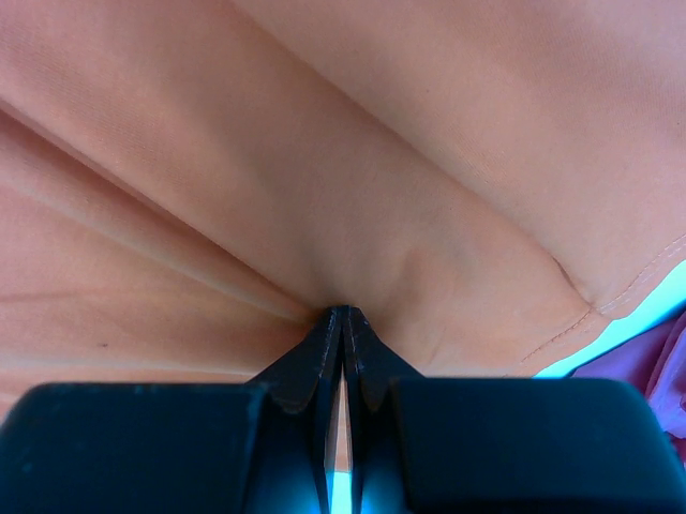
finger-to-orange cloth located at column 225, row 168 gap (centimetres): 6.7
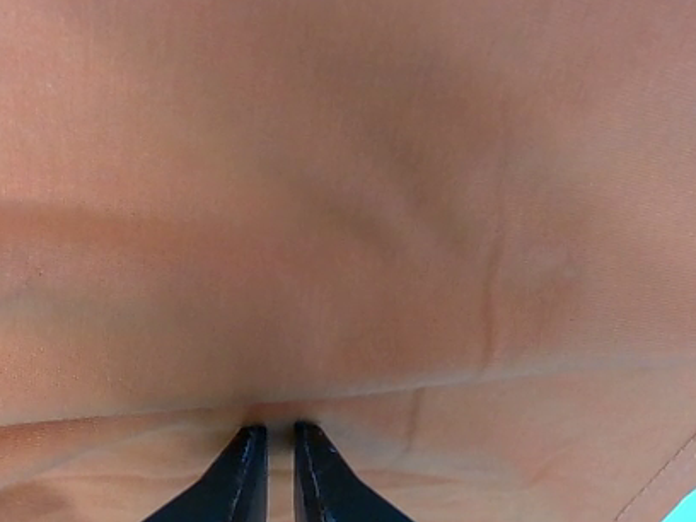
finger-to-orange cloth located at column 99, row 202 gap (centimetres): 6.6
